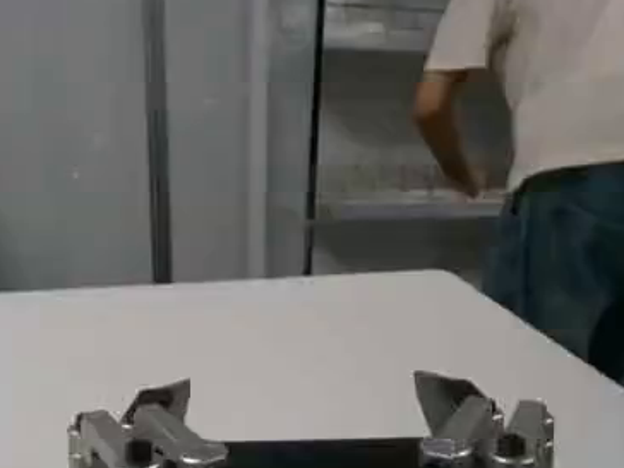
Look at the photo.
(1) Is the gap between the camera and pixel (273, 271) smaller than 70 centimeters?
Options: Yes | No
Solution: No
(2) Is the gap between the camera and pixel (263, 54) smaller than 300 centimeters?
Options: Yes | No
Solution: Yes
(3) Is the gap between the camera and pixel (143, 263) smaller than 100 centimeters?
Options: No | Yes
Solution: No
